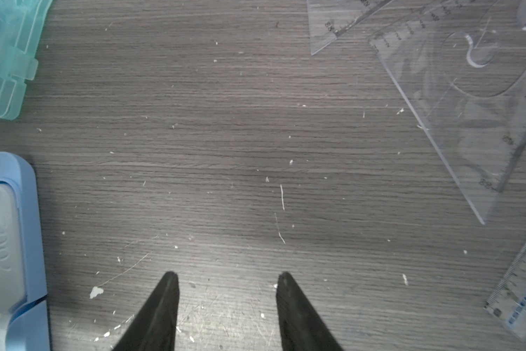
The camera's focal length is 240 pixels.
> do i go right to grab the ruler at column 511, row 301? (Y/N)
Y
> What is the projected distance from the fingertips to the ruler at column 511, row 301 along the approach direction?
1.2 inches
> How far is the ruler at column 511, row 301 displaced vertically from the end effector's aim, in the end effector frame?
down 2.2 inches
